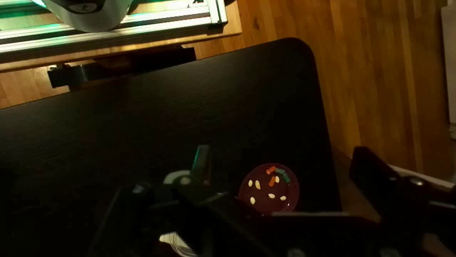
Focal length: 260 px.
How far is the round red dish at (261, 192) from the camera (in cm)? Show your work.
Actual size ≈ 18.4 cm
Opposite edges: (238, 191), (299, 185)
Size in the image = √((299 - 238)² + (191 - 185)²) = 61 px
Distance = focal length · actual size / size in the image = 260 · 18.4 / 61 = 78.4 cm
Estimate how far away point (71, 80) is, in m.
0.599
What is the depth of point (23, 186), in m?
0.576
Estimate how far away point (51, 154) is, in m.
0.583
